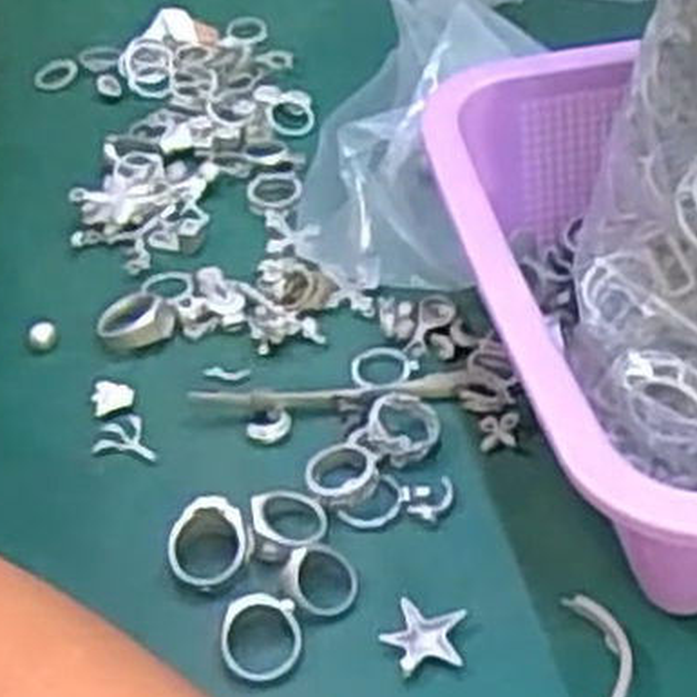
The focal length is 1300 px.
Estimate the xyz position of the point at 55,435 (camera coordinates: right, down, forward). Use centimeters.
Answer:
(-10.0, 2.9, 44.6)

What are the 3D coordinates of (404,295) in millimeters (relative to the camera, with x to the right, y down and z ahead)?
(21, -20, 485)

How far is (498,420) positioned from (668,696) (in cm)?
11.1

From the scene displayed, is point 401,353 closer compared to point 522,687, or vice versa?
point 522,687

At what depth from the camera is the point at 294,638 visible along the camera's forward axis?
38.0cm

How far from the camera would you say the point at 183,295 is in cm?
49.0

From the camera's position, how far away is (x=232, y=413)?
1.470 feet

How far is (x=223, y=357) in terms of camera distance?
1.548ft

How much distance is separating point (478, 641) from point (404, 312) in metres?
0.144

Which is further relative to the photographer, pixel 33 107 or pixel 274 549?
pixel 33 107

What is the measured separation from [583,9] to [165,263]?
0.258 metres

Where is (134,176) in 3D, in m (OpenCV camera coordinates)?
(-0.089, -0.072, 0.544)

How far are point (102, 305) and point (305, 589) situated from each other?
0.156m

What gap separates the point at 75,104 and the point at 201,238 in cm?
13.5

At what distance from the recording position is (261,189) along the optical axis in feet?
1.766

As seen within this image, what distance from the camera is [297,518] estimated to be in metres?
0.411

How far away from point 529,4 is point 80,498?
0.345 meters

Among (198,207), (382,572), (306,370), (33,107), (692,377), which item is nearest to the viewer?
(692,377)

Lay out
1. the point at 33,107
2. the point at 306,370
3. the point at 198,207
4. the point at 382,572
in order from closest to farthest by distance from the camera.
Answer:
the point at 382,572 < the point at 306,370 < the point at 198,207 < the point at 33,107

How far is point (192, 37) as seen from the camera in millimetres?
634

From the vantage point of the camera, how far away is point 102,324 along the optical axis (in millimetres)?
480

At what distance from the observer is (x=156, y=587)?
398 mm
